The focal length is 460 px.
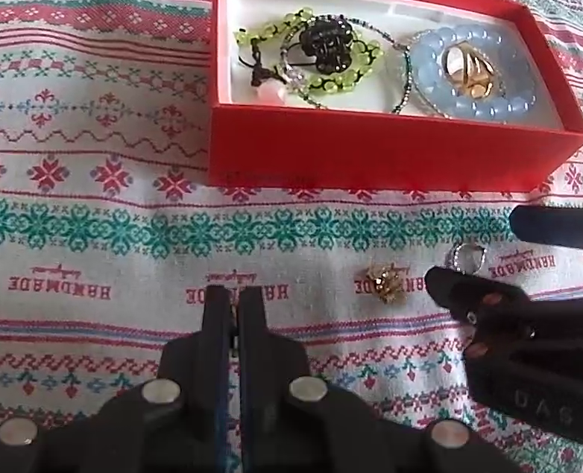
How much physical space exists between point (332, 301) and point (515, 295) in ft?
0.243

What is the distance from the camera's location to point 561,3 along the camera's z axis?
31.7 cm

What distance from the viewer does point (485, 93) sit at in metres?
0.196

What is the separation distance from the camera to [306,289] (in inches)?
7.31

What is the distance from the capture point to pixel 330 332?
180 millimetres

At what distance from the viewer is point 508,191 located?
0.226 m

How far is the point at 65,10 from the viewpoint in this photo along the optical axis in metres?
0.201

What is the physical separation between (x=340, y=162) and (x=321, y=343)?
7.3 cm

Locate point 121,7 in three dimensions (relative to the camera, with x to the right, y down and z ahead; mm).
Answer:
(-87, -120, 206)

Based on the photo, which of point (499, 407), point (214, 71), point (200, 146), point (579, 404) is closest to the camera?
point (579, 404)

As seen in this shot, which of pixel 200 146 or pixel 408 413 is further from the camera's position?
pixel 200 146

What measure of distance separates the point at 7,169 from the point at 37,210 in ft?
0.082

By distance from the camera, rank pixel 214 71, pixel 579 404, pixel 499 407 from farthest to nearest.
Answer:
pixel 214 71, pixel 499 407, pixel 579 404

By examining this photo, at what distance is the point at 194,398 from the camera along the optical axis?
0.081m

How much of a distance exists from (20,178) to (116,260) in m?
0.054

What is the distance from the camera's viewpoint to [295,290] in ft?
0.607

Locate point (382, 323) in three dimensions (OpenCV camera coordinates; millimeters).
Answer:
(39, 37, 188)

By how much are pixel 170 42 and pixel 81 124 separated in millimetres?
73

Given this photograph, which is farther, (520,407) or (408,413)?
(408,413)

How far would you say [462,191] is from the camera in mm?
220

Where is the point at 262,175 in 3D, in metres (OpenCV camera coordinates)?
(-0.012, -0.025, 0.189)

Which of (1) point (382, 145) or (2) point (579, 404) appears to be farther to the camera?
(1) point (382, 145)

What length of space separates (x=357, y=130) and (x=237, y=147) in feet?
0.148
